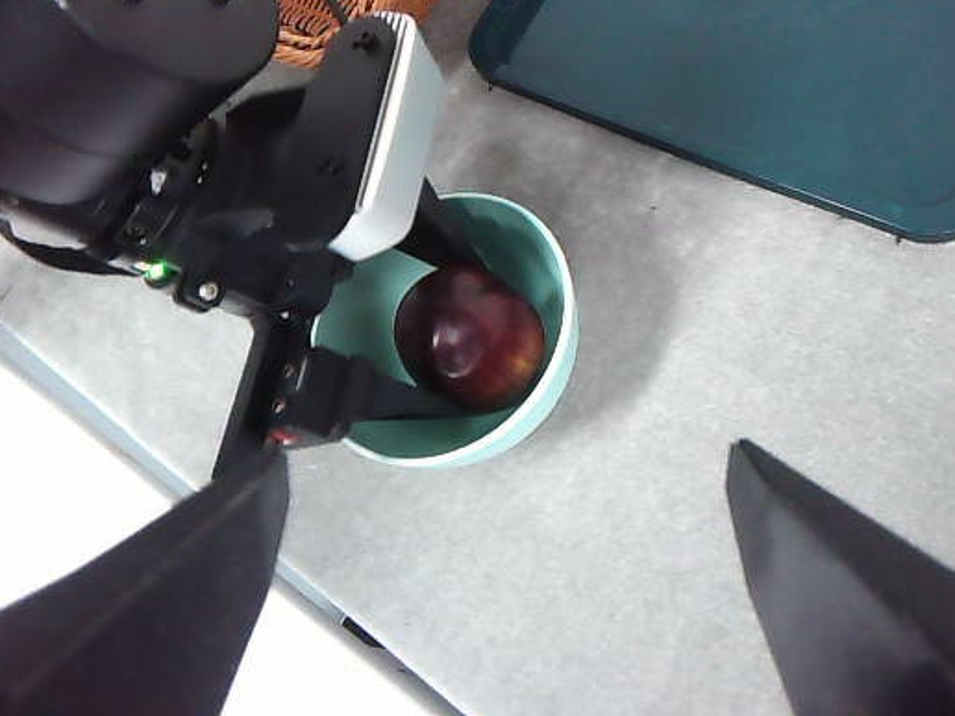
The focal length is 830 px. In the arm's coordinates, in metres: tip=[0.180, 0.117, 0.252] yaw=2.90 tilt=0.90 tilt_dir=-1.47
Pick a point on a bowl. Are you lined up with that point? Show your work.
Bowl: at (515, 243)
Where the gripper would land if it went straight down: (736, 604)
Error right in the image ~ -0.070 m
Error up in the image ~ 0.141 m
Image right, in the arm's axes = (cos(yaw), sin(yaw)) = (cos(2.90), sin(2.90)) = (-0.971, 0.239)
Image up, in the arm's axes = (-sin(yaw), cos(yaw)) = (-0.239, -0.971)
Move = error right * image right + error up * image up = -0.070 * (-0.971, 0.239) + 0.141 * (-0.239, -0.971) = (0.034, -0.154) m
New position = tip + move = (0.180, 0.117) + (0.034, -0.154) = (0.214, -0.037) m
Distance to move = sqrt(0.034**2 + (-0.154)**2) = 0.158 m
Lined up (within 0.02 m)? 0.158 >= 0.02, so no
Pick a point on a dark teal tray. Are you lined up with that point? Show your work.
Dark teal tray: at (852, 45)
Where the gripper would land if it went straight down: (736, 604)
Error right in the image ~ 0.079 m
Error up in the image ~ 0.233 m
Image right, in the arm's axes = (cos(yaw), sin(yaw)) = (cos(2.90), sin(2.90)) = (-0.971, 0.239)
Image up, in the arm's axes = (-sin(yaw), cos(yaw)) = (-0.239, -0.971)
Move = error right * image right + error up * image up = 0.079 * (-0.971, 0.239) + 0.233 * (-0.239, -0.971) = (-0.132, -0.207) m
New position = tip + move = (0.180, 0.117) + (-0.132, -0.207) = (0.048, -0.090) m
Distance to move = sqrt((-0.132)**2 + (-0.207)**2) = 0.246 m
Lined up (within 0.02 m)? 0.246 >= 0.02, so no
